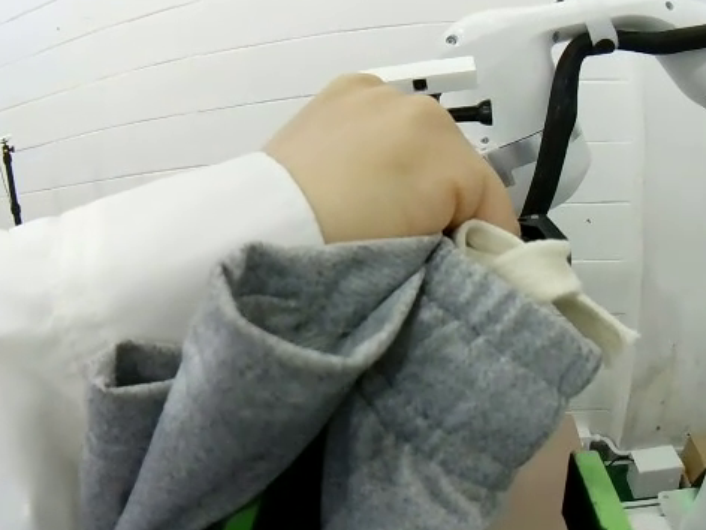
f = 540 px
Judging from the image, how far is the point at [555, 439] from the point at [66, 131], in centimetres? Looks like 197.5 centimetres.
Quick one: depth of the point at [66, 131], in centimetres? 186.7 centimetres or so.
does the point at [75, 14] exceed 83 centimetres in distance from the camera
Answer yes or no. Yes.
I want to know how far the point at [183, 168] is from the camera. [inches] 72.4 inches.
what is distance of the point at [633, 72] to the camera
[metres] Around 1.471 metres.
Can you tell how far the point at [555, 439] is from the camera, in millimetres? It's roughly 742 millimetres from the lens.
